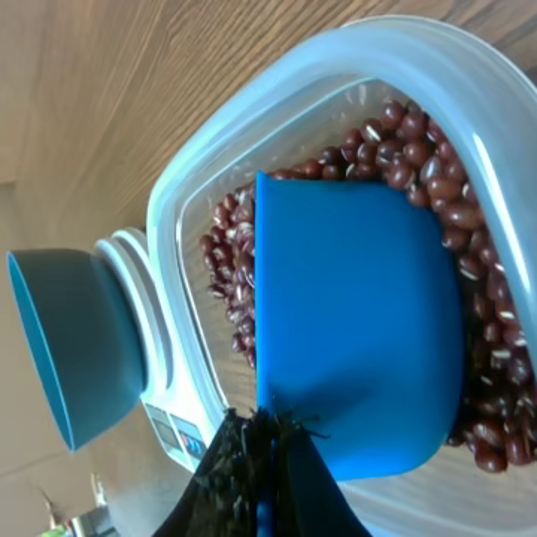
Query: Which direction of camera yaw, left or right, would take the white scale near 172,400 farther from the middle of the image?
Result: right
Query: Is the pixel column number of the white scale near 172,400 lower than that of the image's centre column?
Result: yes
